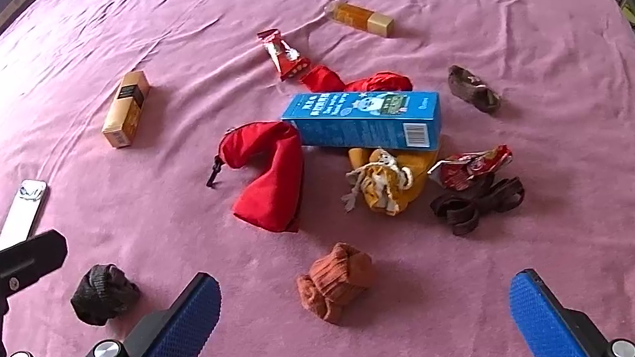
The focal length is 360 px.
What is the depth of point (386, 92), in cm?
39.5
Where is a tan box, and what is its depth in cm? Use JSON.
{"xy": [123, 118], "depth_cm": 42.4}
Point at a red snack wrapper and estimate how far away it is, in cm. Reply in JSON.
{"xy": [457, 172], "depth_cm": 38.9}
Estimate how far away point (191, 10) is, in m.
0.631
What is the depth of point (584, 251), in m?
0.362
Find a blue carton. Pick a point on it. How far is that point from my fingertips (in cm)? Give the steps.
Where the fingertips would meet: pixel (367, 273), depth ~ 12.9 cm
Blue carton: pixel (391, 118), depth ~ 36.5 cm
Forward = object depth - fingertip depth = 36.5 - 12.9 = 23.6 cm
Right of the fingertips ~ 2.6 cm
Down from the fingertips ~ -9.2 cm
Distance = sqrt(forward**2 + right**2 + down**2) = sqrt(23.6**2 + 2.6**2 + (-9.2)**2) = 25.5 cm
